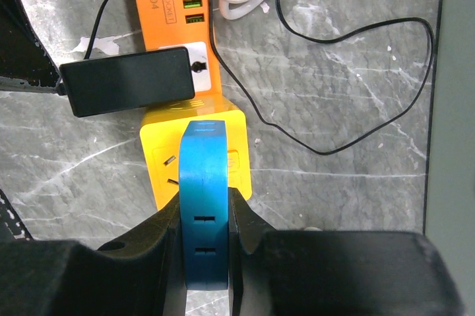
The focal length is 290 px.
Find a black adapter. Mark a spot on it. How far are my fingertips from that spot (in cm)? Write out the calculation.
Where the fingertips would meet: at (211, 192), depth ≈ 14.9 cm
Black adapter: at (130, 81), depth ≈ 15.9 cm
Ahead = object depth - fingertip depth = 15.9 - 14.9 = 1.0 cm
Right of the fingertips ≈ -4.5 cm
Down from the fingertips ≈ -6.0 cm
Total distance = sqrt(ahead^2 + right^2 + down^2) = sqrt(1.0^2 + (-4.5)^2 + (-6.0)^2) = 7.6 cm
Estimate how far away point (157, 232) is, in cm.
8.6
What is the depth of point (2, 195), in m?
0.243
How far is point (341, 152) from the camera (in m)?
0.285
